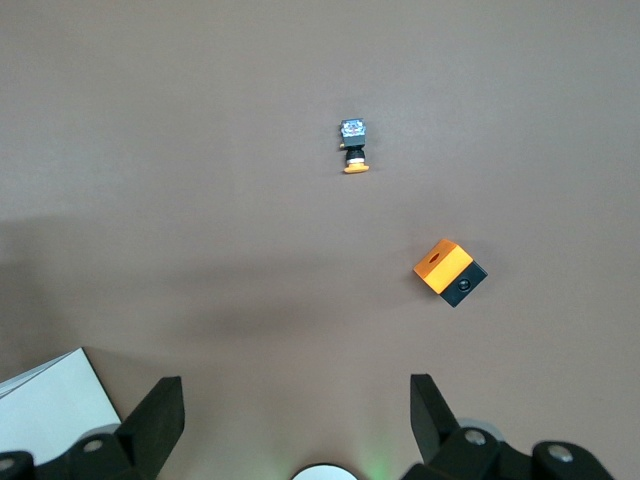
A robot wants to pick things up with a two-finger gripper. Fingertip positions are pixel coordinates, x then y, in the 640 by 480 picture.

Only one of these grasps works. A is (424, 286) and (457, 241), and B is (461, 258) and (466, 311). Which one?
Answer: A

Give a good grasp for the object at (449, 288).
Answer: [[431, 294], [464, 246]]

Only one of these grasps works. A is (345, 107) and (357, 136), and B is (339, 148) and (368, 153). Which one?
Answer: B

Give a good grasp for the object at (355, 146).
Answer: [[337, 149], [370, 145]]

